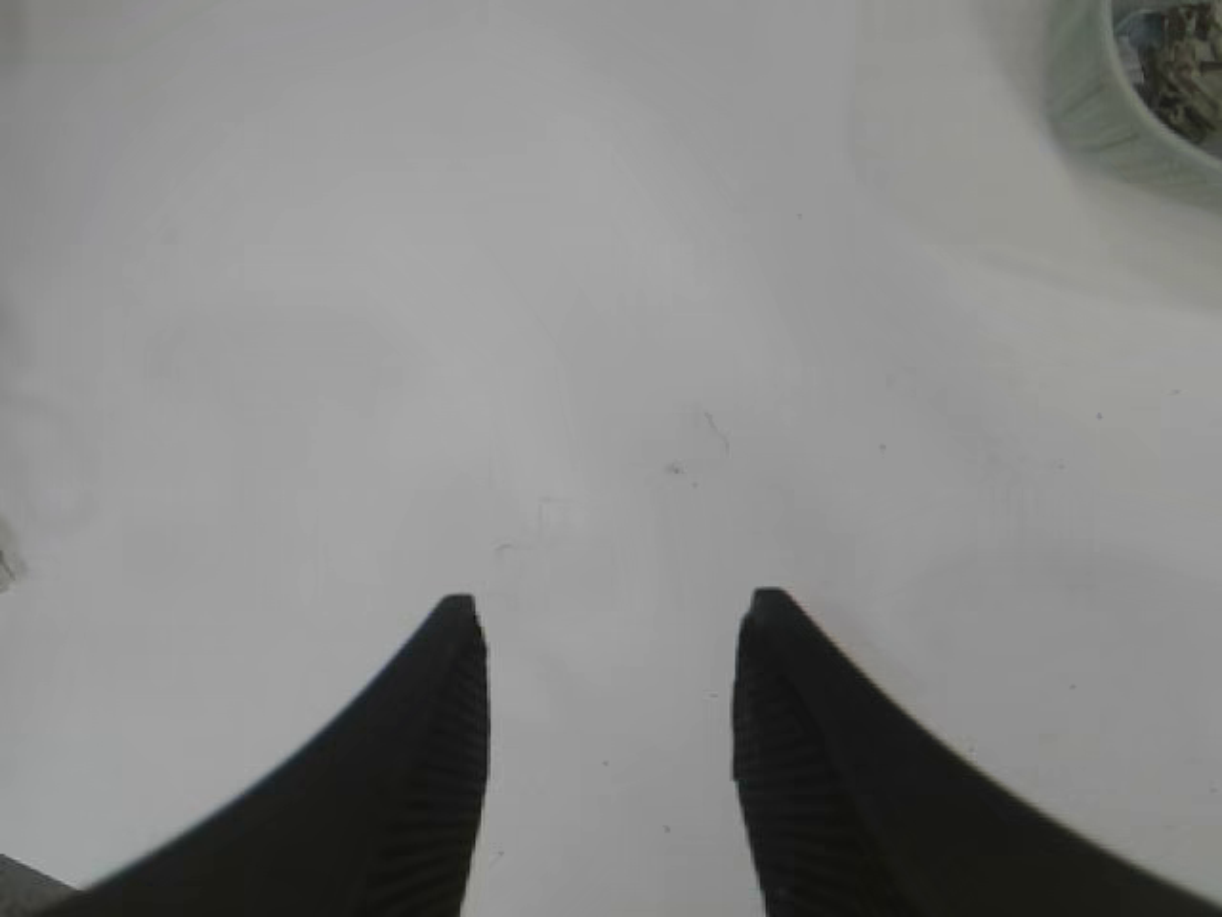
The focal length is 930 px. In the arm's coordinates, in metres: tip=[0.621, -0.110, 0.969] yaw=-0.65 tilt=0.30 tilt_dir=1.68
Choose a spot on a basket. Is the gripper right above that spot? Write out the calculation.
Basket: pixel (1129, 115)
Where the gripper would land: (714, 387)
Offset right in the picture ≈ 0.085 m
Offset up in the picture ≈ 0.071 m
Picture right, in the arm's axes = (cos(yaw), sin(yaw)) = (cos(-0.65), sin(-0.65)) = (0.796, -0.605)
Picture up, in the arm's axes = (-sin(yaw), cos(yaw)) = (0.605, 0.796)
Move = offset right * picture right + offset up * picture up = 0.085 * (0.796, -0.605) + 0.071 * (0.605, 0.796) = (0.111, 0.005) m
Goal = tip + move = (0.621, -0.110) + (0.111, 0.005) = (0.732, -0.105) m
Distance to move = sqrt(0.111^2 + 0.005^2) = 0.111 m
Lined up (within 0.02 m)? 0.111 >= 0.02, so no
